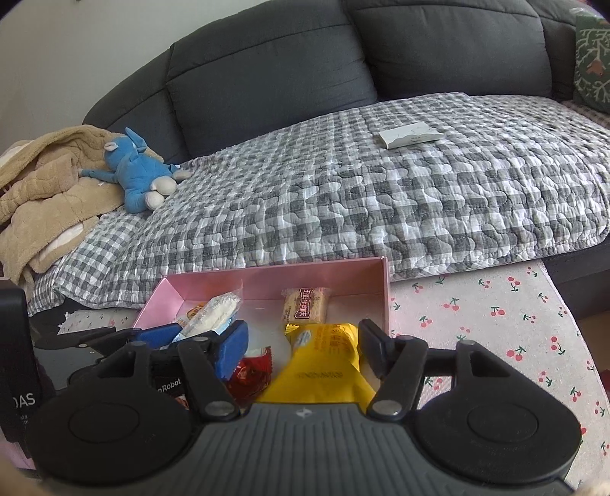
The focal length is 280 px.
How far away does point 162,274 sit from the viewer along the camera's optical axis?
0.355 metres

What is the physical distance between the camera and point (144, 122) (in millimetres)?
747

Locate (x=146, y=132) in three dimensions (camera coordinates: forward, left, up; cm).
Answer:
(75.2, 50.1, 41.0)

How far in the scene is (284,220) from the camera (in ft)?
1.003

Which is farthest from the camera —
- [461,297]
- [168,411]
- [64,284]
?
[64,284]

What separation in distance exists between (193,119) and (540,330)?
87.0 centimetres

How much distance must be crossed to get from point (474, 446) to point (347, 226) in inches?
9.70

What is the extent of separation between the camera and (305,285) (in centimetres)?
26.9

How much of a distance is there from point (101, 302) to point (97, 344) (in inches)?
11.58

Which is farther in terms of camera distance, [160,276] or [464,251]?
[160,276]

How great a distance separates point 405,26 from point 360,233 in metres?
0.638

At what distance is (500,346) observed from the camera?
0.585 feet

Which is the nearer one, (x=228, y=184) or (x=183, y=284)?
(x=183, y=284)

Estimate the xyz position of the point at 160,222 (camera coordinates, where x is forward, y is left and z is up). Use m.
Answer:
(0.441, 0.243, 0.064)

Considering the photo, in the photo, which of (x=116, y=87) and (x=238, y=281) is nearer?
(x=238, y=281)

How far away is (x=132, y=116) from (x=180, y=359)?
1.006 m

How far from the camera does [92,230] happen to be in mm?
549

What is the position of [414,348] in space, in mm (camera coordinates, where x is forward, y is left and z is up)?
(86, -37, -29)

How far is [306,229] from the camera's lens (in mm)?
291

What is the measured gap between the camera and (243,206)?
0.354 m

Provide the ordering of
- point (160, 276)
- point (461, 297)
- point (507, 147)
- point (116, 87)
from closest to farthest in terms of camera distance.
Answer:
point (461, 297) < point (507, 147) < point (160, 276) < point (116, 87)

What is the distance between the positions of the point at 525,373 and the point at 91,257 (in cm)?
69.3

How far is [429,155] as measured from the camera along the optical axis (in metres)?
0.286
